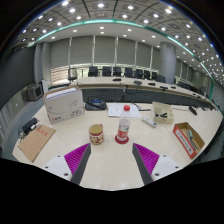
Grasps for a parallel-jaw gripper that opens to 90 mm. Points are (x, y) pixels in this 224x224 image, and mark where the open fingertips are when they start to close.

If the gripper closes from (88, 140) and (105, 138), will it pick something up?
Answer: No

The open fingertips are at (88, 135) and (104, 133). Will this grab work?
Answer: Yes

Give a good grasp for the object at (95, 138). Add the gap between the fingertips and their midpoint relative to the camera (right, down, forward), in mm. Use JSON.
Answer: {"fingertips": [[88, 133], [103, 132]], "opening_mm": 90, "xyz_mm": [-94, 123, 486]}

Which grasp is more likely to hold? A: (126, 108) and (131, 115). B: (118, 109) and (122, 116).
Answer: A

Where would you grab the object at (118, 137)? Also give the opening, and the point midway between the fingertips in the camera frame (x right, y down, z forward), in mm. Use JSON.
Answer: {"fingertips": [[119, 110], [132, 113]], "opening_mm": 66, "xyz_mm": [69, 1, 434]}

